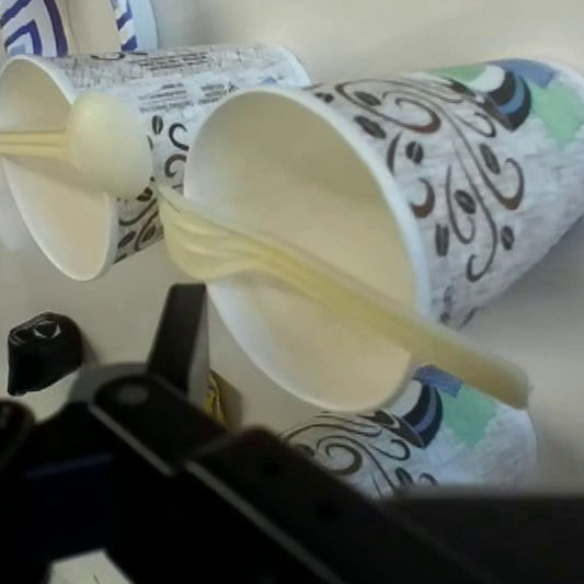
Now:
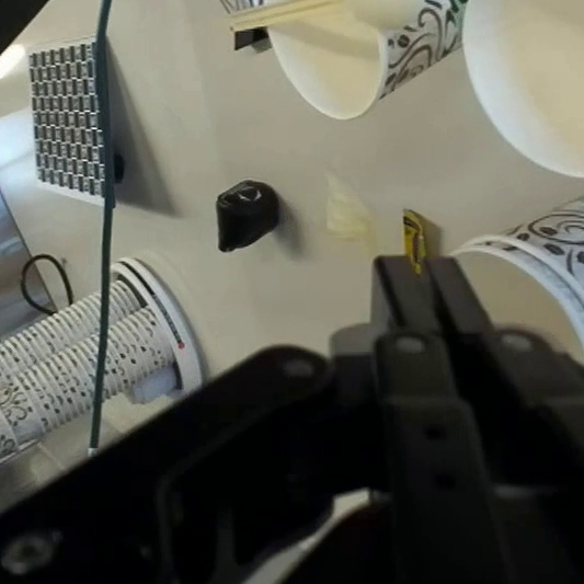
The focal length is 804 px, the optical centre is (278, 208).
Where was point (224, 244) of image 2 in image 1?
[13, 387]
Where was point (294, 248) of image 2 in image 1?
hidden
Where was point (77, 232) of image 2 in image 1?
out of view
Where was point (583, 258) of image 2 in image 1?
hidden
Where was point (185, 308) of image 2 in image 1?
out of view
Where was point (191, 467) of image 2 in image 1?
on the gripper
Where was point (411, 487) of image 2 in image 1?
on the gripper
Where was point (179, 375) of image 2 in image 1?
out of view
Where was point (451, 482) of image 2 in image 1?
on the gripper
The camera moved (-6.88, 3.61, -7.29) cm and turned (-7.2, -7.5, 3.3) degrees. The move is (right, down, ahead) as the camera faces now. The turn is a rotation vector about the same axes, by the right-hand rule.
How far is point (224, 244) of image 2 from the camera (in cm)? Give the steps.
In image 1: (13, 387)
Lens distortion: small
Without the rotation = (13, 387) rotated by (7.2, 7.5, -3.3) degrees = (137, 290)
Shift in x = 137 - 224 = -87 px
Pixels from centre = 137 - 278 = -141 px
Depth = (focal length * move right - pixels from centre * move ahead) / shift = (804 * (-6.88) - (-141) * (-7.29)) / (-87) = (-5531.52 - 1027.89) / (-87) = -6559.41 / (-87) = 75.4 cm
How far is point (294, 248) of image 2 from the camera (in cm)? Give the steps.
In image 1: hidden, so can't triangulate
Estimated depth: about 78.0 cm
